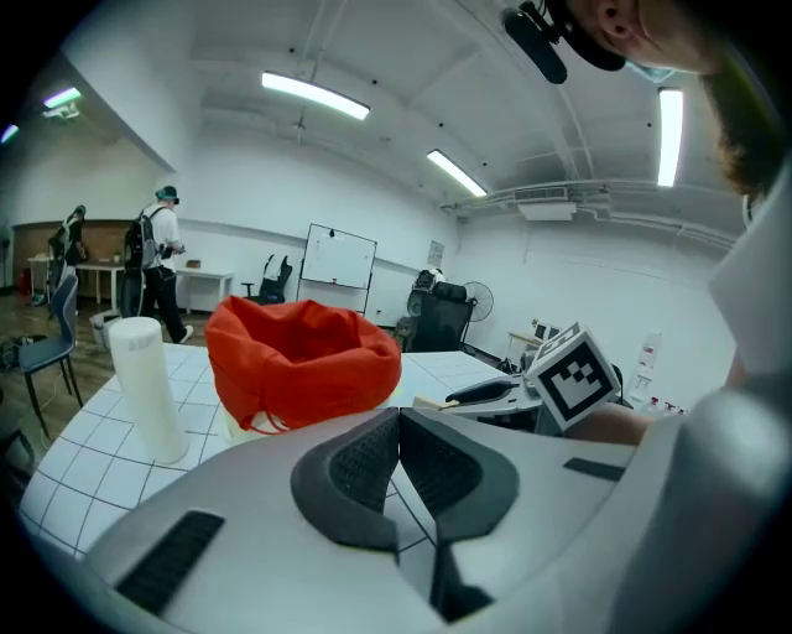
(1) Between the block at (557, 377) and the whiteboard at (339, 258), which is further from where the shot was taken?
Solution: Farther: the whiteboard
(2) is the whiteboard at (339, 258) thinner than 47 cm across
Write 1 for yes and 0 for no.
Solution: 0
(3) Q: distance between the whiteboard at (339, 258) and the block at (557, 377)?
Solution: They're about 126.1 in apart.
